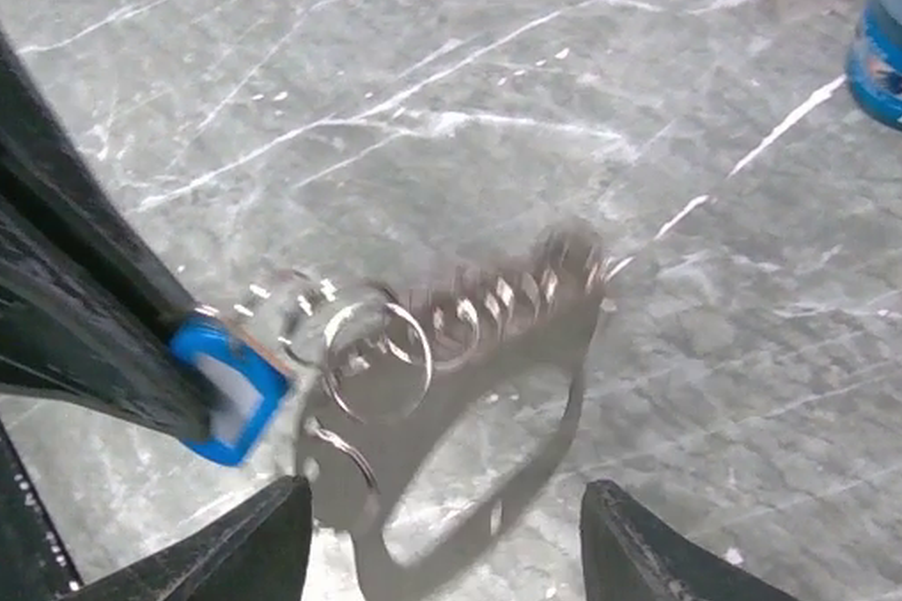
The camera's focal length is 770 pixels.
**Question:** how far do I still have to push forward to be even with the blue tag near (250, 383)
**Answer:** 8 mm

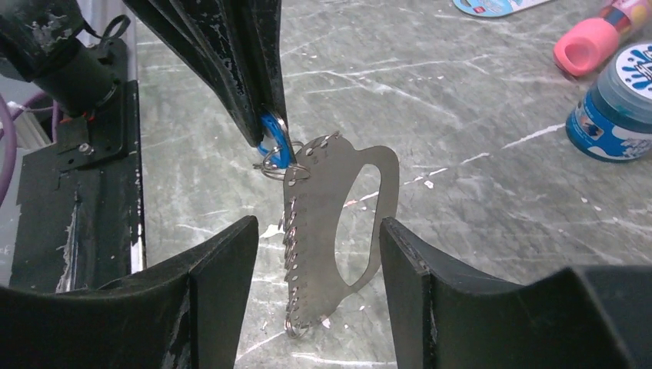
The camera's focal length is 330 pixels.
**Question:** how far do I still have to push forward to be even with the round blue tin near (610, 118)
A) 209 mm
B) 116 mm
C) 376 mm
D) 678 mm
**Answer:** B)

